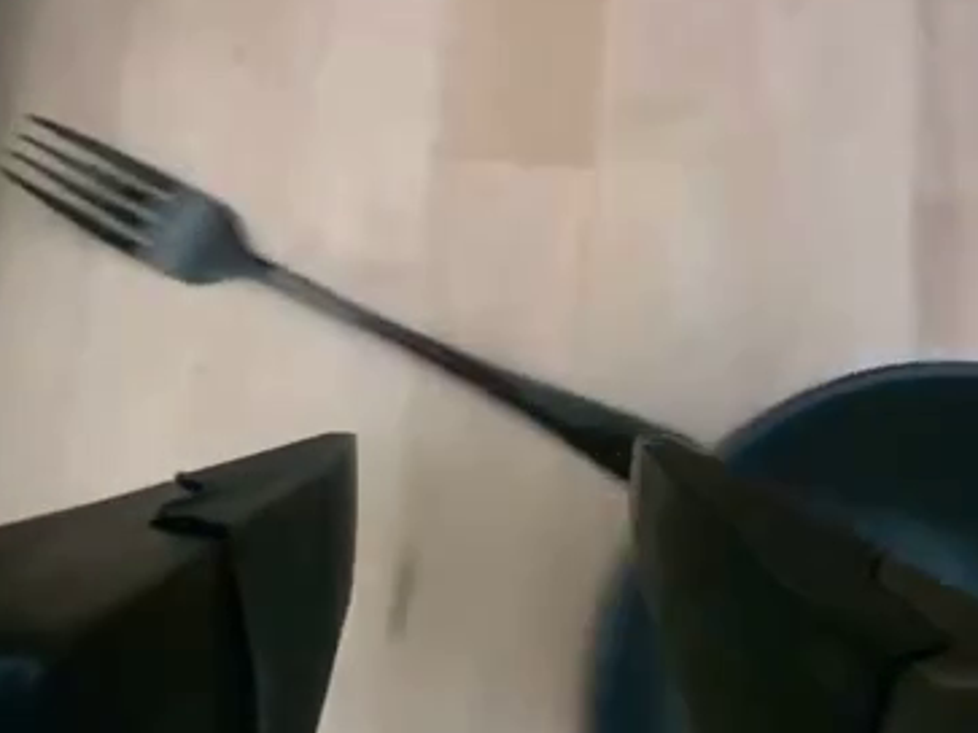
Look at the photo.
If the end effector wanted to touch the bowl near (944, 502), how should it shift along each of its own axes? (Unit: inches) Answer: right: 4.8, then down: 2.2, then forward: 3.3
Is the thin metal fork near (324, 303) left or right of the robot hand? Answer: left
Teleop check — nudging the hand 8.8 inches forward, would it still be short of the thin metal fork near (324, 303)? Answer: No.
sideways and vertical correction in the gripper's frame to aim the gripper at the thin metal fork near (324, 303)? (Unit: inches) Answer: left: 1.1, then down: 0.9
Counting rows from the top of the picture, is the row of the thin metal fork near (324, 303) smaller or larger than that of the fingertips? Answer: Smaller.
